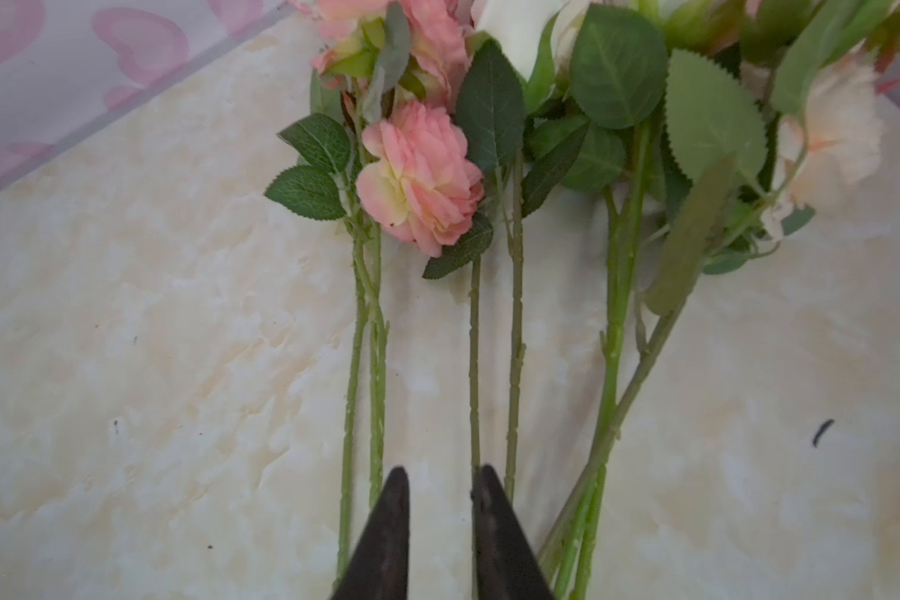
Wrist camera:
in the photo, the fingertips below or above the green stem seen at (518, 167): below
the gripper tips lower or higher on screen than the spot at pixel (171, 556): higher
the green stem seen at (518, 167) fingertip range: 14.3 centimetres
